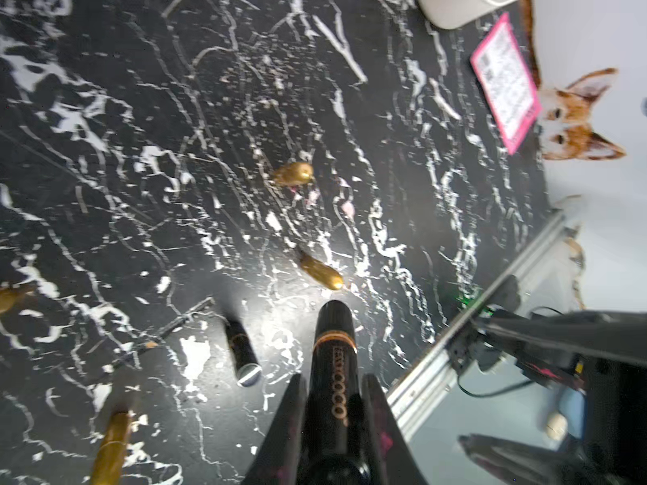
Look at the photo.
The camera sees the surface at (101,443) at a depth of 0.229 meters.
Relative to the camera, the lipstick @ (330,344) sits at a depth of 0.111 meters.
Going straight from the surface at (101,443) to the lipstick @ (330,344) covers 0.241 meters.
